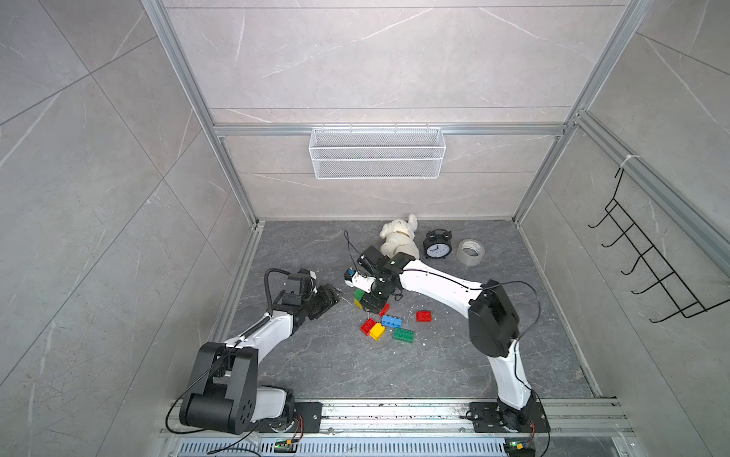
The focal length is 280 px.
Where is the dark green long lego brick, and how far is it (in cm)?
(410, 336), 88.1 cm
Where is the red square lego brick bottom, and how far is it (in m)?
(368, 325), 0.904 m
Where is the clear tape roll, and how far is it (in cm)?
(475, 245), 110.9 cm
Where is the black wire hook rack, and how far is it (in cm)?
(668, 279), 64.1 cm
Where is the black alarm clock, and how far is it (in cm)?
(437, 244), 103.4 cm
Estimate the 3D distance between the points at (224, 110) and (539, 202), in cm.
123.2
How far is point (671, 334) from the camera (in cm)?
63.9
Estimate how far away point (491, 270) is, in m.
1.069
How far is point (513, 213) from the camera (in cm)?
125.1
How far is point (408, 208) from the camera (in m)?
1.226
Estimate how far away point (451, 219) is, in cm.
124.9
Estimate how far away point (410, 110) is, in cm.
90.3
